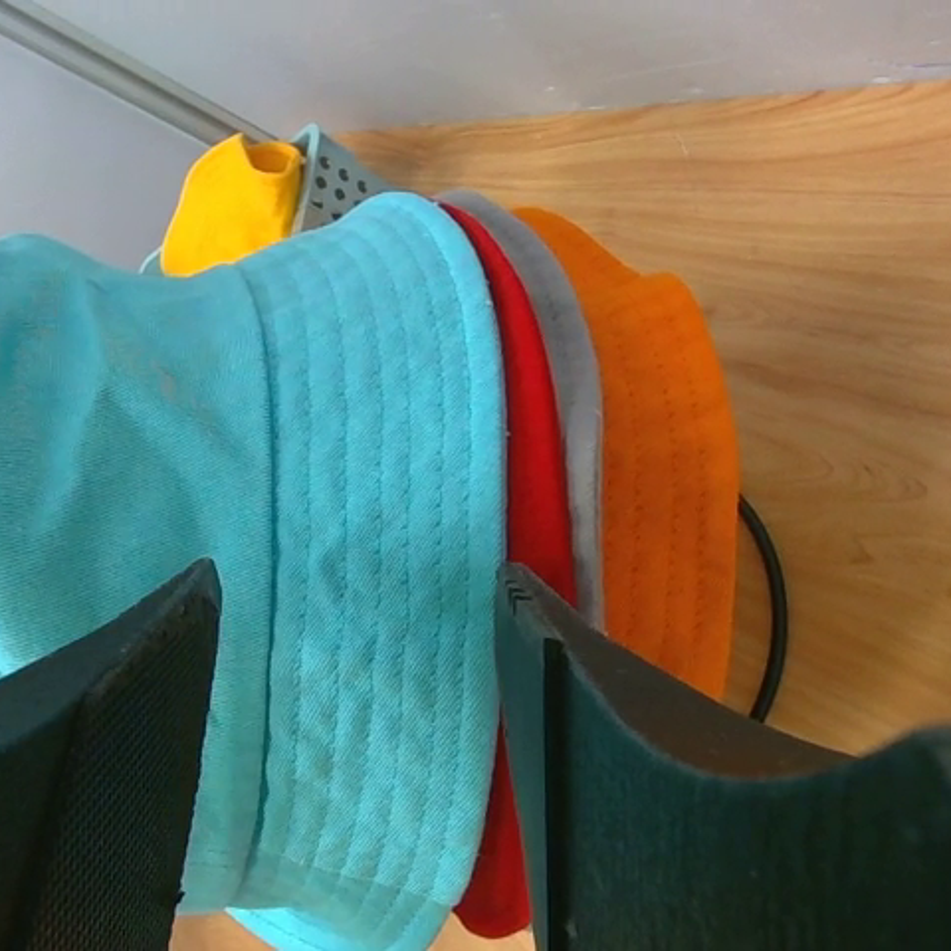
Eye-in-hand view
To be in the horizontal centre of the wrist-camera image, the orange hat seen at [672, 460] would need to be nudged to the left.
Which way the teal hat seen at [90, 424] moves to reach the orange hat seen at [672, 460], left or right in the image: right.
